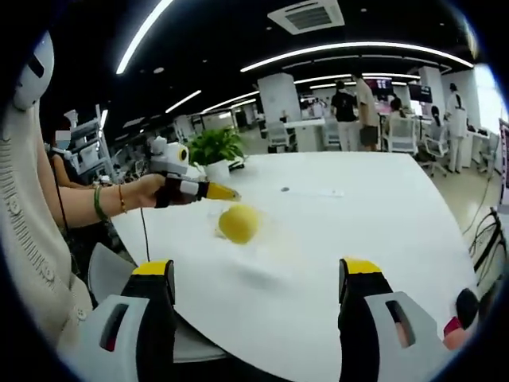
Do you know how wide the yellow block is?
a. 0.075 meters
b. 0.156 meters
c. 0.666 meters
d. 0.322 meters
a.
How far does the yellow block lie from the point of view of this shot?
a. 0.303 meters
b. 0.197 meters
a.
